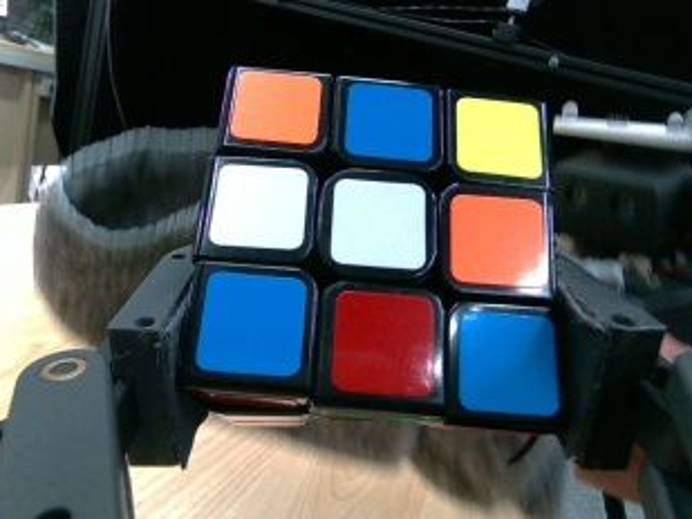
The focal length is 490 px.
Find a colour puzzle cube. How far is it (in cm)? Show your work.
Pixel: (372, 294)
Endpoints: (198, 239), (551, 256)
Span in pixels = √((551 − 198)² + (256 − 239)²) = 353 px
Real span ≈ 6.4 cm
Depth = focal length × real span ÷ span in pixels = 490 × 6.4 ÷ 353 = 8.9 cm
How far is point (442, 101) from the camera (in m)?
0.097
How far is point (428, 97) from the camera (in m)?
0.097
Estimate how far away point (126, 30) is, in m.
1.361
